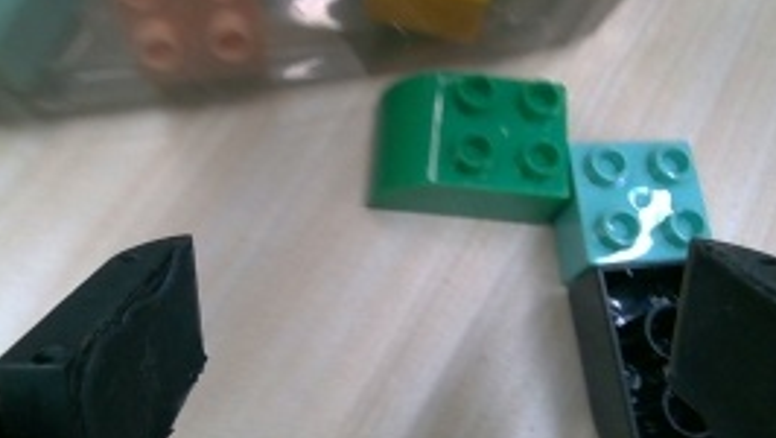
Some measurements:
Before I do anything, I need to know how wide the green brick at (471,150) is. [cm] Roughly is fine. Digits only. 3
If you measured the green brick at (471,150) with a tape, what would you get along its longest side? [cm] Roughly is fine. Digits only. 5
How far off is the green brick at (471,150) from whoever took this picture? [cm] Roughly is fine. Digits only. 15
